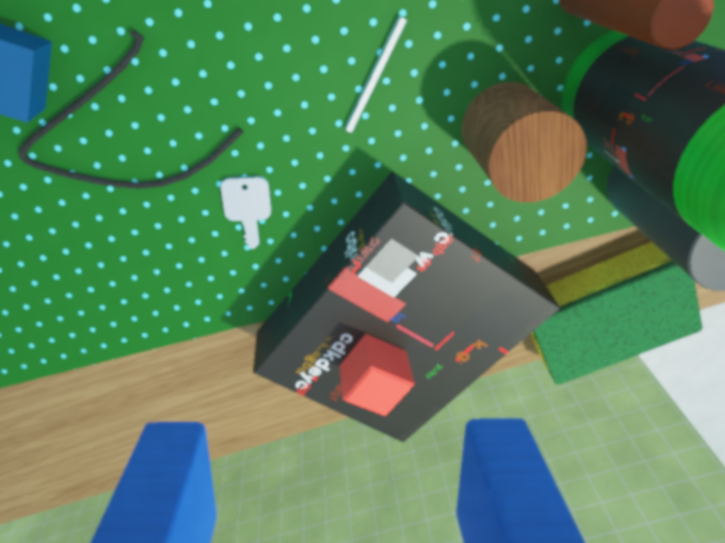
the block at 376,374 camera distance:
296 millimeters
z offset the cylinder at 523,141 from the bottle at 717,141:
60 millimeters
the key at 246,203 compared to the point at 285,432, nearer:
the key at 246,203
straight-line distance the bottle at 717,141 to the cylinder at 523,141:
78 millimeters
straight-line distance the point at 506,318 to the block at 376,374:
86 millimeters
